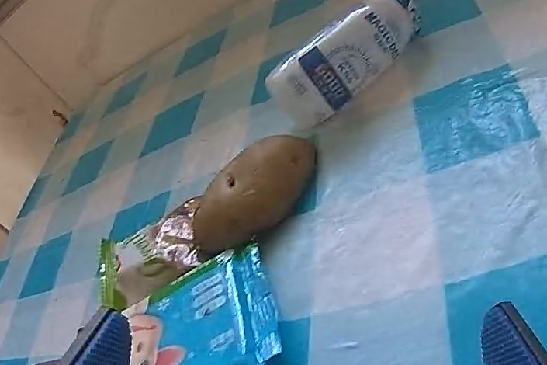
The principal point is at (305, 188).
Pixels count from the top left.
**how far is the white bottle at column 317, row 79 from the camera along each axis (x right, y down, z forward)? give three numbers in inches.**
(0.1, -2.1, 9.7)

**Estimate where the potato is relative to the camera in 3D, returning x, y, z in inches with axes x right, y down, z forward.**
(-1.1, 0.2, 9.0)

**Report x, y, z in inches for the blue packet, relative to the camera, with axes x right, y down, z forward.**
(-1.8, 2.5, 7.8)

